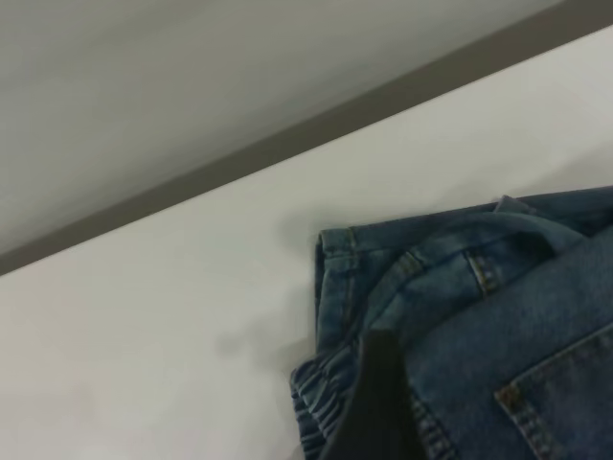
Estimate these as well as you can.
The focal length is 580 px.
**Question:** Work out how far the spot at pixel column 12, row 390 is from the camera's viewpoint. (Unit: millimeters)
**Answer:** 366 mm

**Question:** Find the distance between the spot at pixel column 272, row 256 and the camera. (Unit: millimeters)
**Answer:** 365 mm

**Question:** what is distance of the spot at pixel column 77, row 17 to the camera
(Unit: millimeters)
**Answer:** 373 mm

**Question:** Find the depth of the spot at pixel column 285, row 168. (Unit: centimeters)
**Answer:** 37.4 cm

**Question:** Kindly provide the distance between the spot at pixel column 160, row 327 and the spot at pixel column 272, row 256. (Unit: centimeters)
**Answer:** 8.2 cm

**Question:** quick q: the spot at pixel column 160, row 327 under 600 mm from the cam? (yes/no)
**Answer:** Yes

